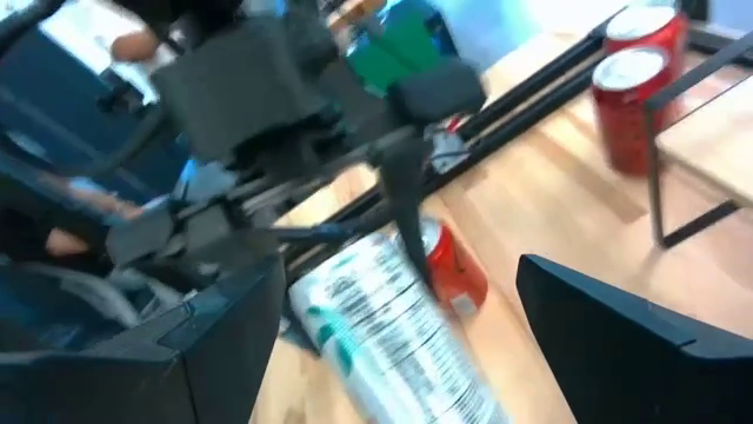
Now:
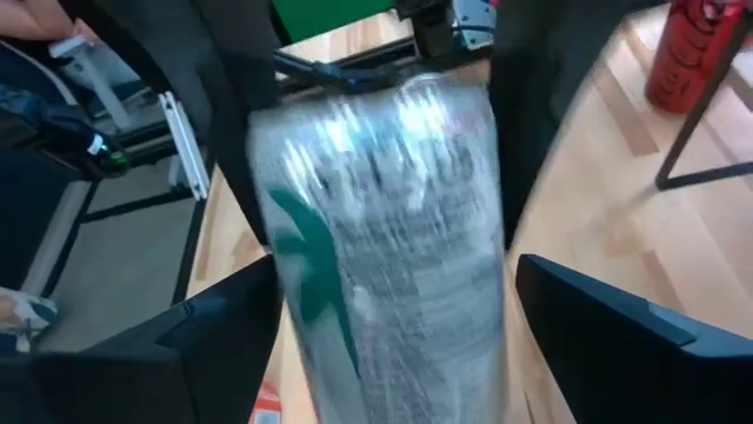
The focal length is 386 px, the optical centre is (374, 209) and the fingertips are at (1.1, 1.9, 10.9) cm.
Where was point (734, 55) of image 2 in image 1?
[656, 136]
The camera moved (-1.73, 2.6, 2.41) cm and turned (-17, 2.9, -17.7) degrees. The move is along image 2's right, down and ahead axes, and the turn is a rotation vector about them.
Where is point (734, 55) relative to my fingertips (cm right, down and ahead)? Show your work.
Match in image 1: (656, 136)
Lens distortion: small
Without the rotation = (656, 136) rotated by (17, -2.9, 17.7) degrees = (672, 108)
Shift in x = 672 - 734 = -62 px
Pixels from centre = 672 - 374 = 298 px
Depth = (focal length * move right - pixels from centre * move ahead) / shift = (386 * (-1.73) - 298 * 2.41) / (-62) = (-667.78 - 718.18) / (-62) = -1385.96 / (-62) = 22.4 cm
Right of the camera: about 21.2 cm
Down from the camera: about -9.0 cm
From the fingertips = (right, down, depth) - fingertips = (21.2, -9.0, 22.4) - (1.1, 1.9, 10.9) = (20.1, -10.9, 11.5) cm
Is that point where the fingertips would close? no
